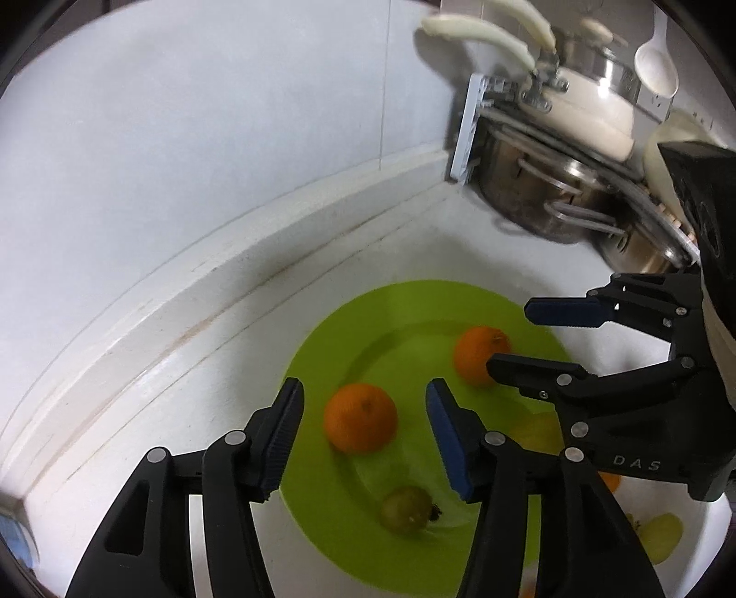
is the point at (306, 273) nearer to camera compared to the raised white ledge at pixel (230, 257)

no

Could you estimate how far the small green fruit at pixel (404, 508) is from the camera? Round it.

12 centimeters

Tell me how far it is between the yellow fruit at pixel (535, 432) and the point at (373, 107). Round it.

28 centimeters

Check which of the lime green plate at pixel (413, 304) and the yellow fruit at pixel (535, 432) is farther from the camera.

the lime green plate

